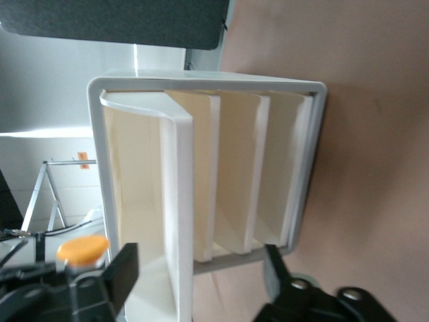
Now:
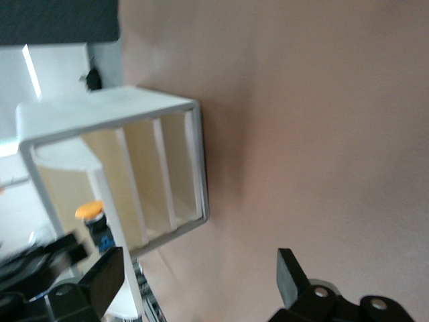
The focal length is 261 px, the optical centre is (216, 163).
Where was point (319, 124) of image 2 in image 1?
out of view
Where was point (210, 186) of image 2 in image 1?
[310, 208]
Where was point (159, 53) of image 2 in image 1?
[277, 27]
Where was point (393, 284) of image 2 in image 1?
out of view
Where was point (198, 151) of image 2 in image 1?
[306, 155]
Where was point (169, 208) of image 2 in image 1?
[249, 223]
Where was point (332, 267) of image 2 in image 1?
out of view
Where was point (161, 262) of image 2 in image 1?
[210, 280]
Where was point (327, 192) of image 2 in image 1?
out of view
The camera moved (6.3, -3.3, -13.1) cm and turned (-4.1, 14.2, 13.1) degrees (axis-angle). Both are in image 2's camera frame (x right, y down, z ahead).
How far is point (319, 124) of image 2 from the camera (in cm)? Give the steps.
Match in image 1: out of view, so can't triangulate
Estimated depth ≈ 29.8 cm
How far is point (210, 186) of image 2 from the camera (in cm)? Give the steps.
Match in image 1: (310, 208)
Lens distortion: small
With the camera's turn undone = (310, 208) rotated by (4.1, -14.2, -13.1) degrees = (247, 173)
Disparity in x = 247 − 210 = 37 px
Pixels from centre = 247 − 216 = 31 px
Depth = (focal length × move right − pixels from centre × move ahead) ÷ disparity = (261 × 6.3 − 31 × (-13.1)) ÷ 37 = (1644.3 − (-406.1)) ÷ 37 = 2050.4 ÷ 37 = 55.4 cm
